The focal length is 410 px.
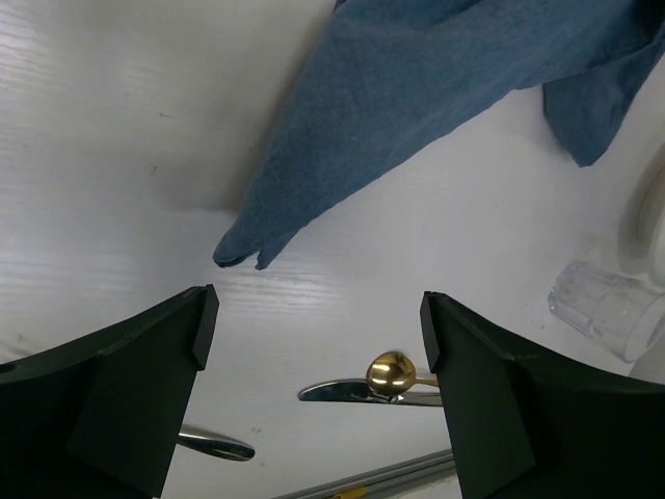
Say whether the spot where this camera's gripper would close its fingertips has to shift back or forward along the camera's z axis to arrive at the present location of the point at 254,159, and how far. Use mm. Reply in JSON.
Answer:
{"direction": "forward", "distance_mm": 75}

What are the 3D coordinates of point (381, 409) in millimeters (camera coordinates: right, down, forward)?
(46, 147, 384)

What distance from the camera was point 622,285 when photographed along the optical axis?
0.408m

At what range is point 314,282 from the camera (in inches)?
11.02

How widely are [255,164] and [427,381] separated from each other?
281mm

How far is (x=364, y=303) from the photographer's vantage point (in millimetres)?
314

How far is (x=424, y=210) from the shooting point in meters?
0.305

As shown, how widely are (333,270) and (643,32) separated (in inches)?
10.81

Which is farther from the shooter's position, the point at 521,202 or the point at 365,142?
the point at 521,202

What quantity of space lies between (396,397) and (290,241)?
210 millimetres

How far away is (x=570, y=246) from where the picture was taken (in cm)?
43.5

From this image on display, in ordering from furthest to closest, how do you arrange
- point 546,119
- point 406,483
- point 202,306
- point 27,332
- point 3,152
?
point 406,483 → point 546,119 → point 27,332 → point 3,152 → point 202,306

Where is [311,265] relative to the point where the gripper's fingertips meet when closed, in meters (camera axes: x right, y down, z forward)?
(-0.008, -0.008, 0.124)

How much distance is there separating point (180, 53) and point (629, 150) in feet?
1.448

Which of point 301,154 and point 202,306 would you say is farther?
point 301,154

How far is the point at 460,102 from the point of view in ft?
0.721

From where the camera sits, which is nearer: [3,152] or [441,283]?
[3,152]

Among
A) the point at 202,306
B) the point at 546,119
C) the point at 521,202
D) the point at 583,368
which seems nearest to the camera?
the point at 583,368

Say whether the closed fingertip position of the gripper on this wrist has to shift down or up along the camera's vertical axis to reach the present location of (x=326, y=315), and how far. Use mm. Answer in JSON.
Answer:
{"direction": "down", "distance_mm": 29}

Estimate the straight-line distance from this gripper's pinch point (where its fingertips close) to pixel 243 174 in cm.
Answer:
10.5

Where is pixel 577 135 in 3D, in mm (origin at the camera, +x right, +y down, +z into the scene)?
(203, -97, 335)

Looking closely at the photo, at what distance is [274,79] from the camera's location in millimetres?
212

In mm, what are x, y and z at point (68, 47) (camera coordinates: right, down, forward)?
(-110, -86, 168)

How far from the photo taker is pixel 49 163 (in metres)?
0.181

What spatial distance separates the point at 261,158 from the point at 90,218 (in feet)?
0.298

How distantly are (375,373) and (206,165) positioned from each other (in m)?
0.230

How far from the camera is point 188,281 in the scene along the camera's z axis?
0.234 metres
